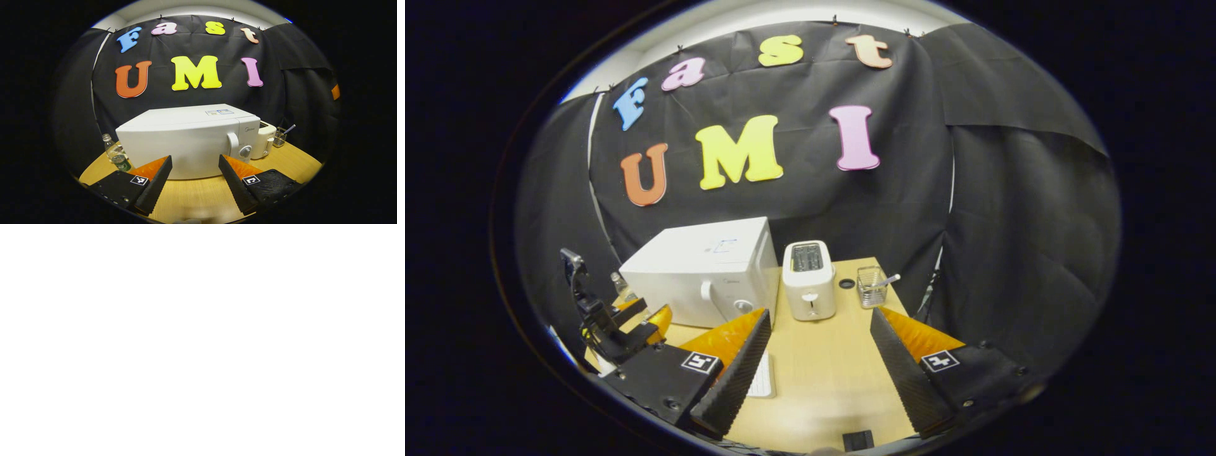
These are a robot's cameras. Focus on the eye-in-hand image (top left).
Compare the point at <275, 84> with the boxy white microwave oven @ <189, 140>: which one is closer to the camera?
The boxy white microwave oven @ <189, 140>.
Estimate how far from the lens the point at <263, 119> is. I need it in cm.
Approx. 72.0 cm.
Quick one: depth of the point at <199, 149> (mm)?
Approx. 228 mm.
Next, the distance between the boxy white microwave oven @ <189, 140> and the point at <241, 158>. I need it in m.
Approx. 0.182 m.
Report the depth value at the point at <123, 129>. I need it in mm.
Approx. 199 mm.
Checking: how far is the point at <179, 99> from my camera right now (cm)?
Approx. 63.3 cm.
